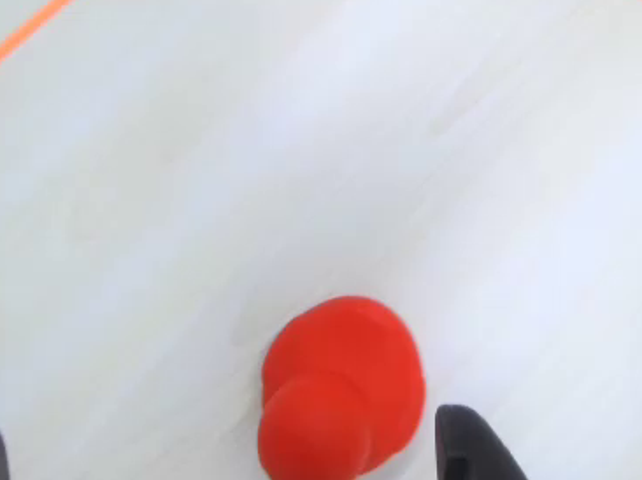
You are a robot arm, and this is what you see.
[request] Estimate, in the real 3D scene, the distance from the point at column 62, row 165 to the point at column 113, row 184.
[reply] 2.6 centimetres
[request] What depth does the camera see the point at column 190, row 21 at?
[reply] 28.6 centimetres
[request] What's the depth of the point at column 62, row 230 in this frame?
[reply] 26.4 centimetres
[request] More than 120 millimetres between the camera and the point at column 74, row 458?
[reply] yes
